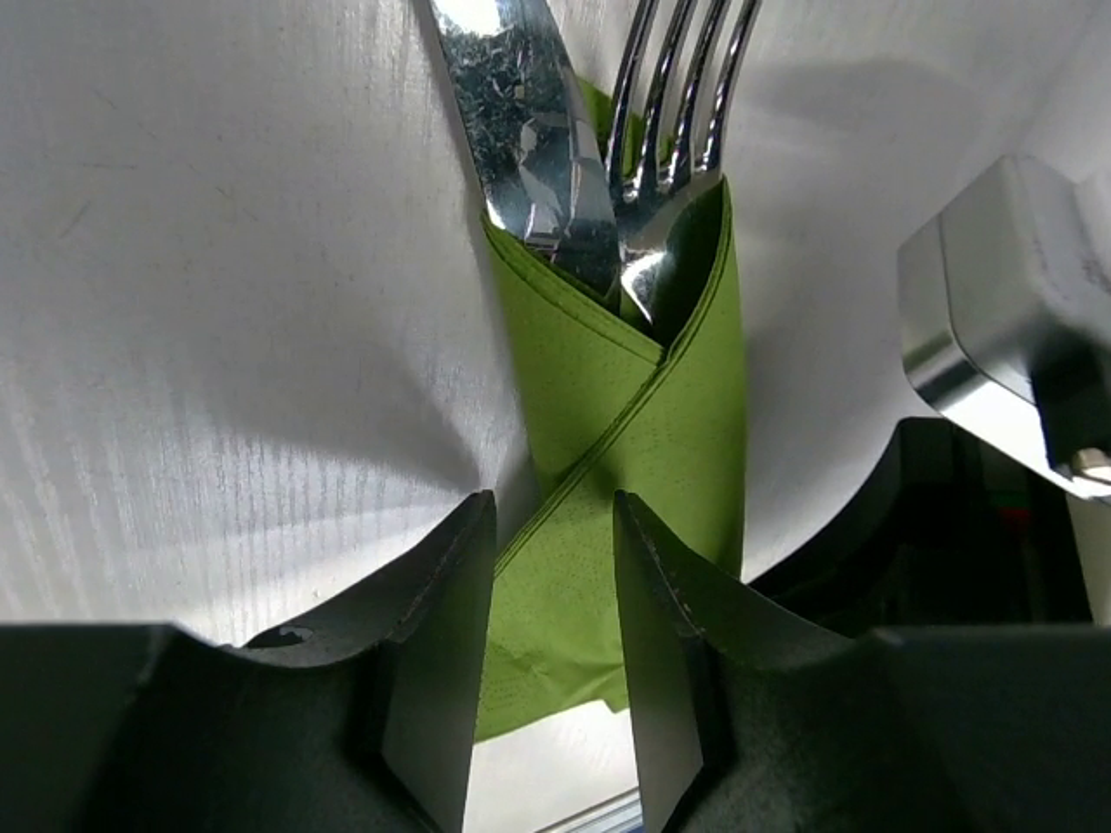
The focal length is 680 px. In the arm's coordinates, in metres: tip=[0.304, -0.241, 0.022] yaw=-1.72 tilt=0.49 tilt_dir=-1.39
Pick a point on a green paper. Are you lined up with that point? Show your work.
Green paper: at (552, 556)
Where the gripper would land: (542, 490)
Error right in the image ~ 0.001 m
Error up in the image ~ -0.022 m
Image right, in the arm's axes = (cos(yaw), sin(yaw)) = (cos(-1.72), sin(-1.72)) = (-0.149, -0.989)
Image up, in the arm's axes = (-sin(yaw), cos(yaw)) = (0.989, -0.149)
Move = error right * image right + error up * image up = 0.001 * (-0.149, -0.989) + (-0.022) * (0.989, -0.149) = (-0.022, 0.002) m
Target = tip + move = (0.304, -0.241) + (-0.022, 0.002) = (0.282, -0.239) m
Distance to move = sqrt((-0.022)**2 + 0.002**2) = 0.022 m
Lined up (within 0.02 m)? 0.022 >= 0.02, so no
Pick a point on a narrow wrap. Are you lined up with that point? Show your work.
Narrow wrap: at (669, 408)
Where the gripper would land: (542, 490)
Error right in the image ~ 0.028 m
Error up in the image ~ 0.017 m
Image right, in the arm's axes = (cos(yaw), sin(yaw)) = (cos(-1.72), sin(-1.72)) = (-0.149, -0.989)
Image up, in the arm's axes = (-sin(yaw), cos(yaw)) = (0.989, -0.149)
Move = error right * image right + error up * image up = 0.028 * (-0.149, -0.989) + 0.017 * (0.989, -0.149) = (0.013, -0.030) m
Target = tip + move = (0.304, -0.241) + (0.013, -0.030) = (0.317, -0.271) m
Distance to move = sqrt(0.013**2 + (-0.030)**2) = 0.033 m
Lined up (within 0.02 m)? 0.033 >= 0.02, so no
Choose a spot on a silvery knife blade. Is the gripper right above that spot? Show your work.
Silvery knife blade: at (521, 122)
Where the gripper would land: (542, 490)
Error right in the image ~ 0.000 m
Error up in the image ~ 0.078 m
Image right, in the arm's axes = (cos(yaw), sin(yaw)) = (cos(-1.72), sin(-1.72)) = (-0.149, -0.989)
Image up, in the arm's axes = (-sin(yaw), cos(yaw)) = (0.989, -0.149)
Move = error right * image right + error up * image up = 0.000 * (-0.149, -0.989) + 0.078 * (0.989, -0.149) = (0.077, -0.012) m
Target = tip + move = (0.304, -0.241) + (0.077, -0.012) = (0.381, -0.253) m
Distance to move = sqrt(0.077**2 + (-0.012)**2) = 0.078 m
Lined up (within 0.02 m)? 0.078 >= 0.02, so no
